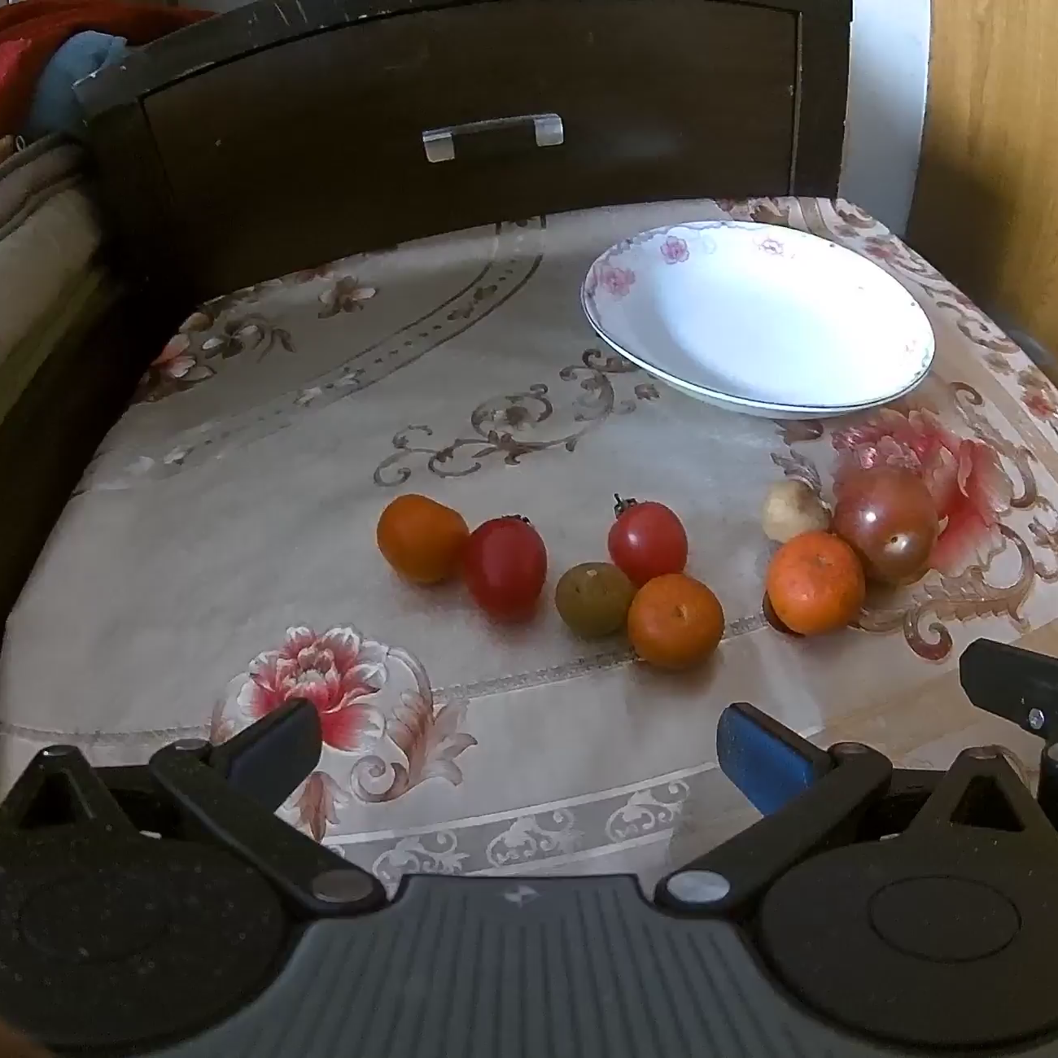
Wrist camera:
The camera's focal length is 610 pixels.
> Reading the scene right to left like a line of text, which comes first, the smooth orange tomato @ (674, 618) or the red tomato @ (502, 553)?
the smooth orange tomato
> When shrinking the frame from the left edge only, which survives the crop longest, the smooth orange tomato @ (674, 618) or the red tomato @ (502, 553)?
the smooth orange tomato
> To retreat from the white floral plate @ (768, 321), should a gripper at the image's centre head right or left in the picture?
left
